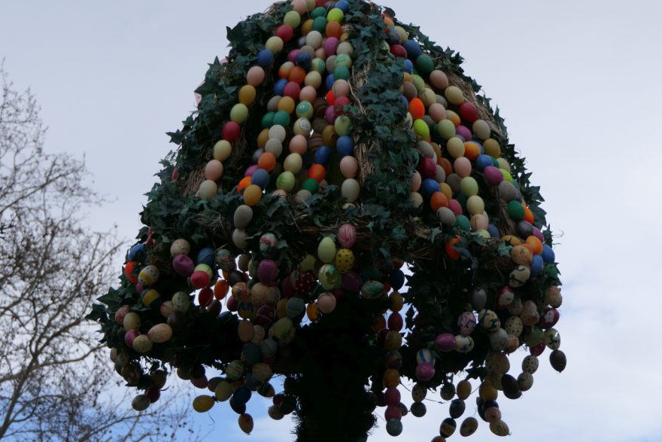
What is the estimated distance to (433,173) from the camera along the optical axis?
7.36 meters

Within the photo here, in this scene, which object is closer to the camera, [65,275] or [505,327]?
[505,327]

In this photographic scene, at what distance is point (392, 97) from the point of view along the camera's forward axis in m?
7.28

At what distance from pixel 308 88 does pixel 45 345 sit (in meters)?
6.40

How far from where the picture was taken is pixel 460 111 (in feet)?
27.1

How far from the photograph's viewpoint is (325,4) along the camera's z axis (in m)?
8.42

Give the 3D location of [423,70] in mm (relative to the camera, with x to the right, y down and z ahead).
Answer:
(782, -1267, 8360)

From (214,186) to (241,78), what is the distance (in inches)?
39.6

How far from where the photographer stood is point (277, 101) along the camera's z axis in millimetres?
7834

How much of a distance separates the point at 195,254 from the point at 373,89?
70.5 inches

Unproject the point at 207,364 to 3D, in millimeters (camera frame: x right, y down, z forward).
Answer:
(-994, 1154, 7960)

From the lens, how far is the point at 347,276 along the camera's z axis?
22.4 feet

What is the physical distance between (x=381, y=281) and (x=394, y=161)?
965mm

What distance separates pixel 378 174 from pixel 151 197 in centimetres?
178

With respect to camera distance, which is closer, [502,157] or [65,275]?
[502,157]

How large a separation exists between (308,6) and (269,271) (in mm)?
2682

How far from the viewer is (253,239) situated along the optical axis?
687 centimetres

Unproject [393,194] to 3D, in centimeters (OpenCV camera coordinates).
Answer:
(43, -18, 683)

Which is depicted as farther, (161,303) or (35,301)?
(35,301)

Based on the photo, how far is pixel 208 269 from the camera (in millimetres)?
7042

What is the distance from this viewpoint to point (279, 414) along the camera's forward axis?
841 centimetres
